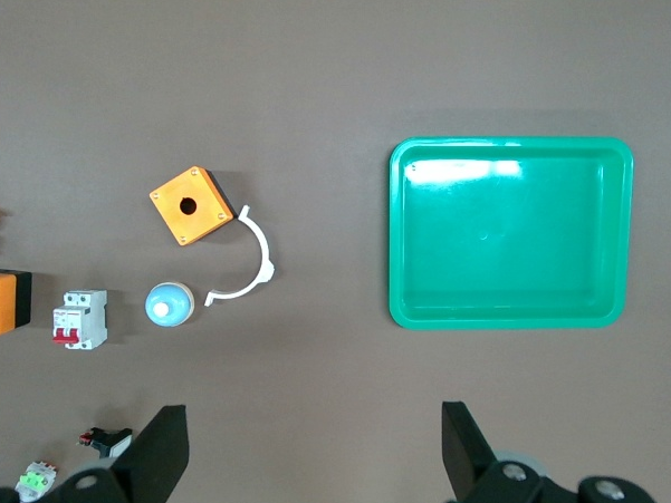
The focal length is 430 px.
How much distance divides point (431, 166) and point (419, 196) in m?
0.045

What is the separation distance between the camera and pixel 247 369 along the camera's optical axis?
25.00 inches

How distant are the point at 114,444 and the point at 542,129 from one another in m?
0.746

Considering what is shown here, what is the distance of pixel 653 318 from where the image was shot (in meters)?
0.621

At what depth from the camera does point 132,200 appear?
0.612 meters

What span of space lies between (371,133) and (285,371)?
365 millimetres

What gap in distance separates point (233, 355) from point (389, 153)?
36.6 cm

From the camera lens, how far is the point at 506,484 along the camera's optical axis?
3.89 inches

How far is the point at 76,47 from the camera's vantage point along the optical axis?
1.944ft

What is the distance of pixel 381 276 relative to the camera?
620mm

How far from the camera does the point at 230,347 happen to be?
0.632m

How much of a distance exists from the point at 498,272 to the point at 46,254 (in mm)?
649

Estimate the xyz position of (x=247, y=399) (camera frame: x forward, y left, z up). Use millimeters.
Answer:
(640, 130, -220)

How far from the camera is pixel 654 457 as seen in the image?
0.642m

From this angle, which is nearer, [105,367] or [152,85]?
[152,85]

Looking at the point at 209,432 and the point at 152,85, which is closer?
the point at 152,85

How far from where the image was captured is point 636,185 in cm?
60.2

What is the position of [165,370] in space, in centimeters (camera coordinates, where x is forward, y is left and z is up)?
(63.6, 25.0, -17.6)

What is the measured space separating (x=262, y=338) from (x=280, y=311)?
0.048 m

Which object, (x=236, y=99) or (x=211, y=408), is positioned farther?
(x=211, y=408)

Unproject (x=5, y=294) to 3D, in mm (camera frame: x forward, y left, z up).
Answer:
(573, 436, -58)
